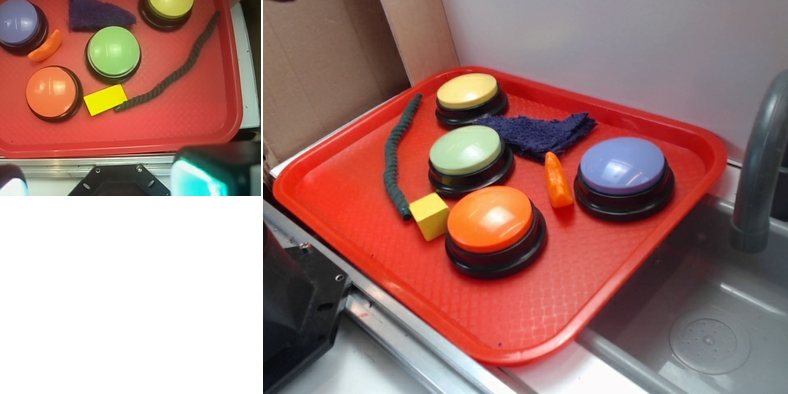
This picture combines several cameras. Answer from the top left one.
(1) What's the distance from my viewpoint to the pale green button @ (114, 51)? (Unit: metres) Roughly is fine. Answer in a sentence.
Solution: Relative to the camera, the pale green button @ (114, 51) sits at a depth of 0.28 m.
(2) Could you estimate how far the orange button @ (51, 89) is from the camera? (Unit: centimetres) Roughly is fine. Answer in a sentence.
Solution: Along the camera's viewing axis, the orange button @ (51, 89) is 26 cm out.
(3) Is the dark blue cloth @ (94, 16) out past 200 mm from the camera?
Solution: yes
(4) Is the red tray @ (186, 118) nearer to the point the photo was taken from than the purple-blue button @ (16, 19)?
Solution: no
